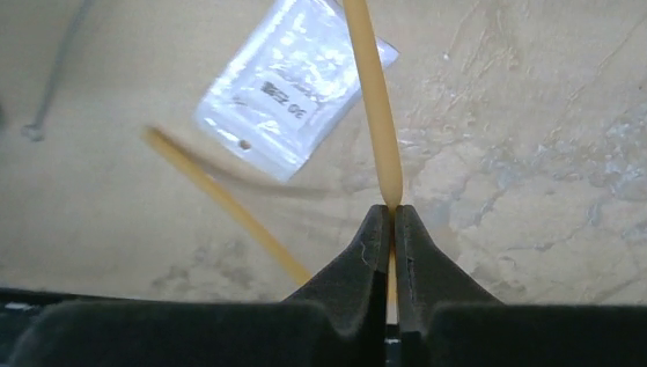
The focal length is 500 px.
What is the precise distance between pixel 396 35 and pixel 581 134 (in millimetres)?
106

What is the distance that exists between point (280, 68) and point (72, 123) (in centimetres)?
12.0

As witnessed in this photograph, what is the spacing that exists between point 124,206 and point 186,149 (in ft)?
0.19

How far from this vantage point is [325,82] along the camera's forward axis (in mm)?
245

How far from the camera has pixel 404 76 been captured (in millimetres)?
239

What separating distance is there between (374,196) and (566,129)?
10.7 centimetres

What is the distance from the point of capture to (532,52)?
0.725 ft

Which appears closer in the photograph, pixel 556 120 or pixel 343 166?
pixel 556 120

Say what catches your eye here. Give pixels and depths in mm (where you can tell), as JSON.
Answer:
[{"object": "amber rubber tubing", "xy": [360, 27]}, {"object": "white packet", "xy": [291, 93], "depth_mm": 251}]

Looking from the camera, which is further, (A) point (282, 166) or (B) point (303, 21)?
(A) point (282, 166)

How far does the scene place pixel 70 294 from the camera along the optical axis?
1.166 feet

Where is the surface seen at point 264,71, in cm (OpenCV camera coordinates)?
(-2.8, -5.4, 24.8)

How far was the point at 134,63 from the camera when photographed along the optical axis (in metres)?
0.26

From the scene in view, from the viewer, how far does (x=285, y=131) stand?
0.26m

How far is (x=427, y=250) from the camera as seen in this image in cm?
10.3

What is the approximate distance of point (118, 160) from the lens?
0.29m

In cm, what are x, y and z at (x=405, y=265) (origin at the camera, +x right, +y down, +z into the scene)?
(1.6, 1.6, 9.6)

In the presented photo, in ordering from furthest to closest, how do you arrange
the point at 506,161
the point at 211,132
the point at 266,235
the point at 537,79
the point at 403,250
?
the point at 266,235 > the point at 211,132 > the point at 506,161 > the point at 537,79 > the point at 403,250
